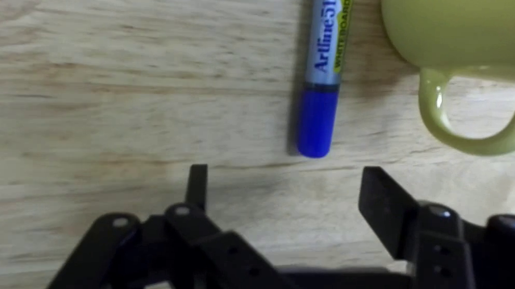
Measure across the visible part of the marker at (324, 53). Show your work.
True span ≈ 1.7 cm
Edge pixels: (308, 51), (343, 56)
Span in pixels = sqrt((343 - 308)^2 + (56 - 51)^2) = 35 px
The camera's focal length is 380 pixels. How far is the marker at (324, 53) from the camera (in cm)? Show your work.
Distance from the camera = focal length * true span / span in pixels = 380 * 1.7 / 35 = 18.5 cm
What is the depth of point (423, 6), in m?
0.170
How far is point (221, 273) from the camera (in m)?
0.087
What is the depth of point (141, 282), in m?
0.116
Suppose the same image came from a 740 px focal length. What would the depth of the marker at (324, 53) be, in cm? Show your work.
Distance from the camera = focal length * true span / span in pixels = 740 * 1.7 / 35 = 35.9 cm
